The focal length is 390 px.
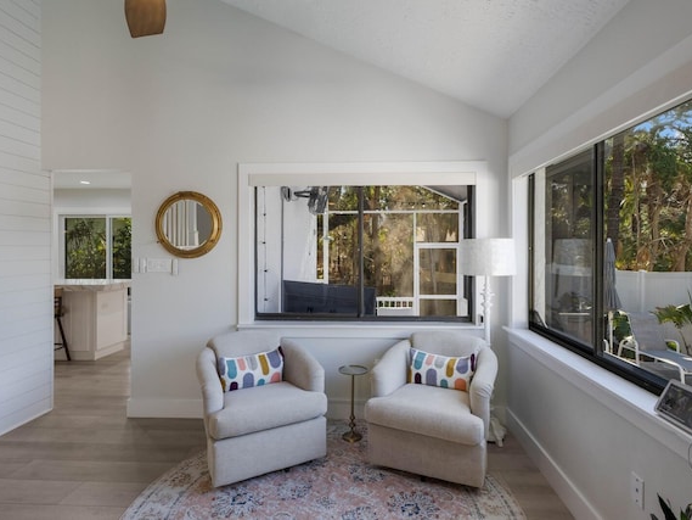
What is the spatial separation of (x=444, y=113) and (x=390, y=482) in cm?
266

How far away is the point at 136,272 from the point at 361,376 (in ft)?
6.71

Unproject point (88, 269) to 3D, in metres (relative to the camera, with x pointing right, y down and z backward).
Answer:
(-4.30, 0.16, -6.56)

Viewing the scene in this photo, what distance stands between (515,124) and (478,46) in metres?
0.81

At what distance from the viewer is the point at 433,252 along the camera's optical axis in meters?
3.76

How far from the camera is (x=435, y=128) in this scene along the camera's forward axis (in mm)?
3099

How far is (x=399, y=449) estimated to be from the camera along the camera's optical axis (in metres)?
2.29

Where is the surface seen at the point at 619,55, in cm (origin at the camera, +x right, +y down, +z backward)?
(122, -91, -171)

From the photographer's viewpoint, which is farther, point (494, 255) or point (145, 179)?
point (145, 179)

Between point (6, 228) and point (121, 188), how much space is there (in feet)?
12.1

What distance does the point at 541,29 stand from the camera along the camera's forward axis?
6.57ft

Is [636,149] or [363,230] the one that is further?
[363,230]

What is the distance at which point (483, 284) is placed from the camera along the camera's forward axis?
3041mm

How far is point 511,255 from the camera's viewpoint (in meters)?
2.67

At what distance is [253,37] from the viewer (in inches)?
125

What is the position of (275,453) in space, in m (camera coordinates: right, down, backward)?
(-0.42, 1.14, -2.30)

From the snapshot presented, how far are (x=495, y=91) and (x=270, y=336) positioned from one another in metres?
2.41

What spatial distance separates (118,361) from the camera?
4781 mm

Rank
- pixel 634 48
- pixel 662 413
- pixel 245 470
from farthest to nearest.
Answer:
pixel 245 470, pixel 634 48, pixel 662 413

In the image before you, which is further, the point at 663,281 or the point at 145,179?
the point at 145,179

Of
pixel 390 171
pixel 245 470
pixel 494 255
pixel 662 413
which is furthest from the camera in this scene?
pixel 390 171

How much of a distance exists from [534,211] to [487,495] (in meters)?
1.93

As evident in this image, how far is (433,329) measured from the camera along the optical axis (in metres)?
3.12
